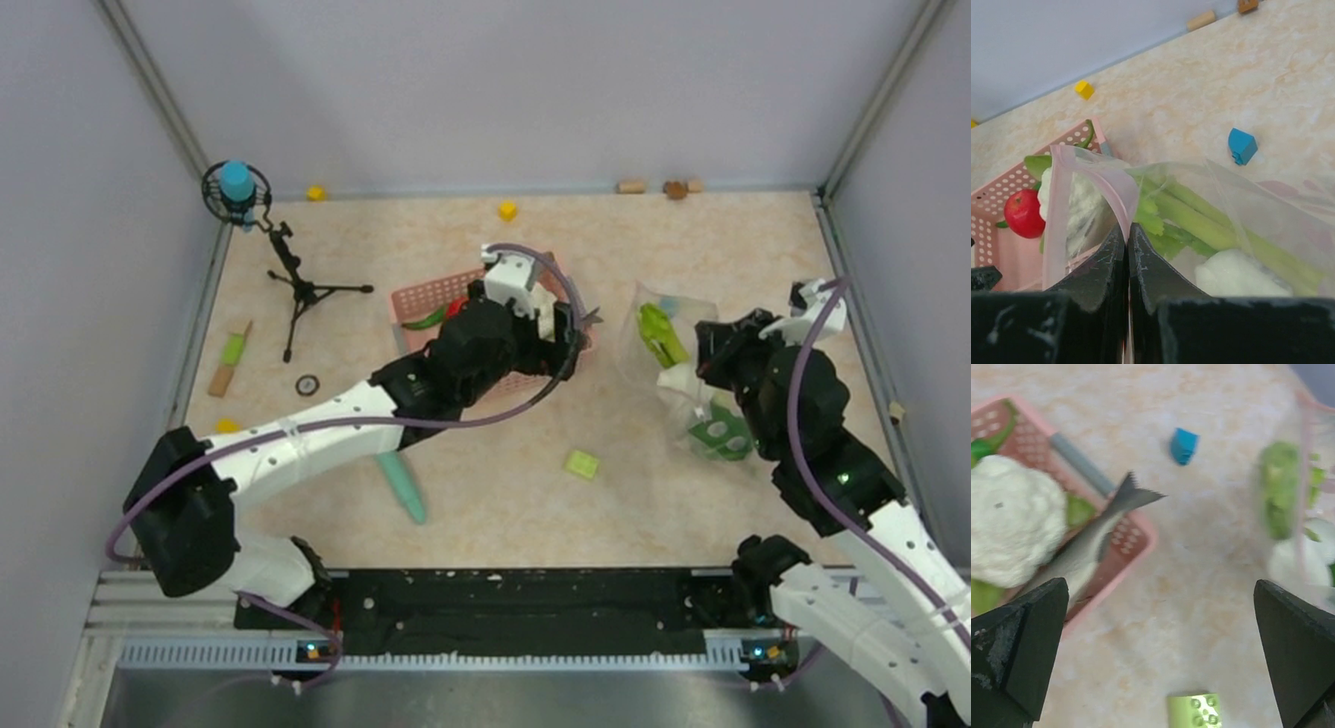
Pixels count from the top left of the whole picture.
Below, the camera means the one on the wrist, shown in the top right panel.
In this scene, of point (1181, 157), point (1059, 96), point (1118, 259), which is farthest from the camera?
point (1059, 96)

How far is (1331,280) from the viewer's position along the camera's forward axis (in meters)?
0.326

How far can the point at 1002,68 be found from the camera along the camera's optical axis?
0.690 meters

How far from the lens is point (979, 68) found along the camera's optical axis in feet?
2.252

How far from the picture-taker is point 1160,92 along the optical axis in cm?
56.4

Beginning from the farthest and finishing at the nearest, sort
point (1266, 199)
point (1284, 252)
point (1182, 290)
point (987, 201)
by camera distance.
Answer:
point (987, 201)
point (1266, 199)
point (1284, 252)
point (1182, 290)

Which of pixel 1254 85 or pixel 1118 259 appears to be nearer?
pixel 1118 259

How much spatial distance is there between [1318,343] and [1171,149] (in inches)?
18.61

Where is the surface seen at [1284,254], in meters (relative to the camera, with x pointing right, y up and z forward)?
(0.130, -0.072, 0.332)

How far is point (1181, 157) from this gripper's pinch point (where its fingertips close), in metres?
0.347

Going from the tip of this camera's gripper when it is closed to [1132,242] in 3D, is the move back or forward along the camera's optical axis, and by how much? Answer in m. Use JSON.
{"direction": "back", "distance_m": 0.031}

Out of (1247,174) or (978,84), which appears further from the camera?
(978,84)

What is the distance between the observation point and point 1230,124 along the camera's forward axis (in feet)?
1.559

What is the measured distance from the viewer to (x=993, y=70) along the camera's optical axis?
694 millimetres

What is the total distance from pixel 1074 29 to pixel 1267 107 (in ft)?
1.296

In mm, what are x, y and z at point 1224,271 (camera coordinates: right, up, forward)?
(55, -70, 258)

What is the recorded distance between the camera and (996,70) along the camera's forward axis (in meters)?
0.694

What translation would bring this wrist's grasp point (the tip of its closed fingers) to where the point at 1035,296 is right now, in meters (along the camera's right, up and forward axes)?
(-0.001, 0.010, -0.116)

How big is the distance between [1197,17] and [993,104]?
51.7 cm

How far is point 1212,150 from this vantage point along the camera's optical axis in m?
0.468

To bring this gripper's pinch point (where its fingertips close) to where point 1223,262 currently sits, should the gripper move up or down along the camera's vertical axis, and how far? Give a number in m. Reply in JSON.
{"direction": "down", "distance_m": 0.042}

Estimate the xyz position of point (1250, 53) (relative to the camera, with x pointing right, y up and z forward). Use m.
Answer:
(0.151, 0.200, 0.518)

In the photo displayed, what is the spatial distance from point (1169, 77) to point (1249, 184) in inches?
10.11

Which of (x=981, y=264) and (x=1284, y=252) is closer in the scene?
(x=1284, y=252)

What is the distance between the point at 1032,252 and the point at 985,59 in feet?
1.403

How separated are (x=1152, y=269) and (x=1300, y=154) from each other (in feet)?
1.220

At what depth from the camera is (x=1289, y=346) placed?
0.102 ft
